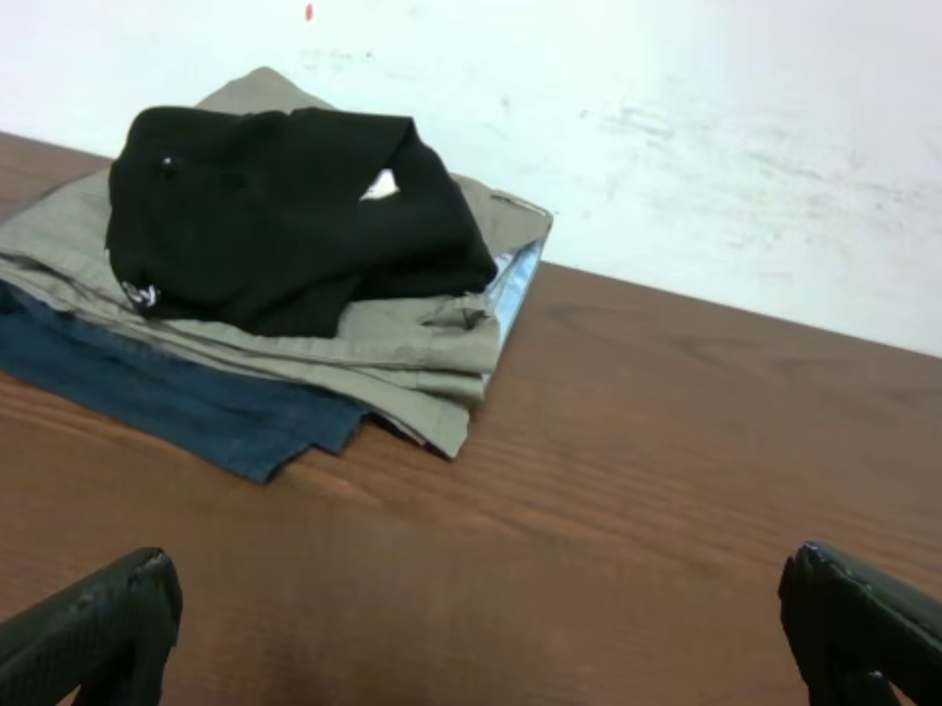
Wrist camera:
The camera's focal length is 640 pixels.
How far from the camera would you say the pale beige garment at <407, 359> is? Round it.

Roughly 13 in from the viewpoint.

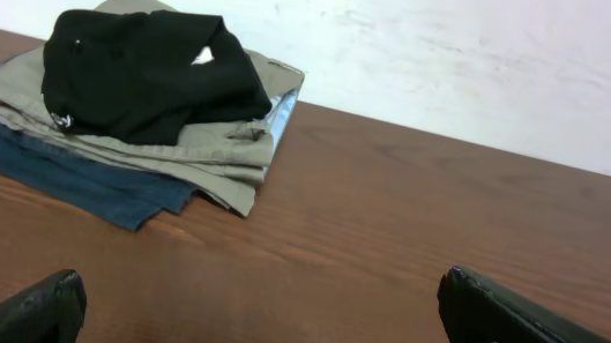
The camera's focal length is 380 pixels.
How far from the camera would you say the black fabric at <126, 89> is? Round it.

Roughly 13 in from the viewpoint.

